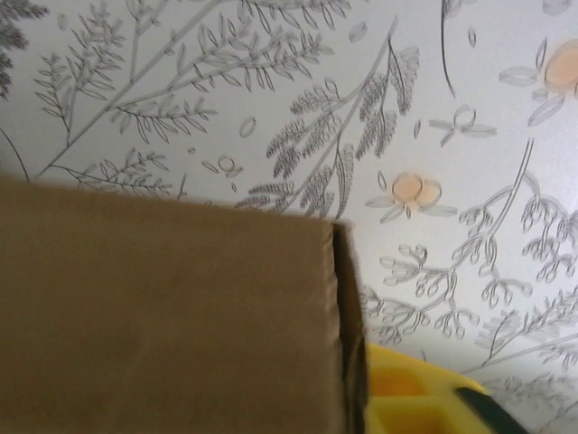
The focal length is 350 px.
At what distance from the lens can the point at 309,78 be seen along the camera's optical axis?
116 mm

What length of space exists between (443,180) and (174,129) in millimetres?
99

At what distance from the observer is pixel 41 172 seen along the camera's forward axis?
147 millimetres

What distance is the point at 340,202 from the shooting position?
134 millimetres

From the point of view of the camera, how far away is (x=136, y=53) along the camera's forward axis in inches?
4.71

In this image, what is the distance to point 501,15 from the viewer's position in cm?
10.1

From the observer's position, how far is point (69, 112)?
5.23 inches

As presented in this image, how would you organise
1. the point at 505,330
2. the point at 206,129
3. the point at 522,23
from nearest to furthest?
1. the point at 522,23
2. the point at 206,129
3. the point at 505,330

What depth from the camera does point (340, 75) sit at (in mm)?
114

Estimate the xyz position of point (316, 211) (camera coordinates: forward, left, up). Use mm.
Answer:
(137, -10, 2)

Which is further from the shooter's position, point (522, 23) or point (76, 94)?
point (76, 94)

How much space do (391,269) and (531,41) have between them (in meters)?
0.089

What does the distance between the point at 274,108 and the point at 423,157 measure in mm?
54

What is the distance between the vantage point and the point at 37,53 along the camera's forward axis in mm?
124

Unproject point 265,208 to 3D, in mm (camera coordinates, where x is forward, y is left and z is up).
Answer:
(139, 10, 3)

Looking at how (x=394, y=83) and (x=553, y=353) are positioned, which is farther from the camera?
(x=553, y=353)

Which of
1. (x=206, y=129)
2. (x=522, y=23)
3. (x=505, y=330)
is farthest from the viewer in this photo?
(x=505, y=330)

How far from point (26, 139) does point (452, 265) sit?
17.8 centimetres

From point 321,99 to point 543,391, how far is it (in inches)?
6.53

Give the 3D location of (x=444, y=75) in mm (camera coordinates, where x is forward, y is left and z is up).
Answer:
(109, -48, 44)

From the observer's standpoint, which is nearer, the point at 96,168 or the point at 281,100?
the point at 281,100

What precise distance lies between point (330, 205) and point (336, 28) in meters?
0.060

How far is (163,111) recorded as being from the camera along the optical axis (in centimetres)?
12.7
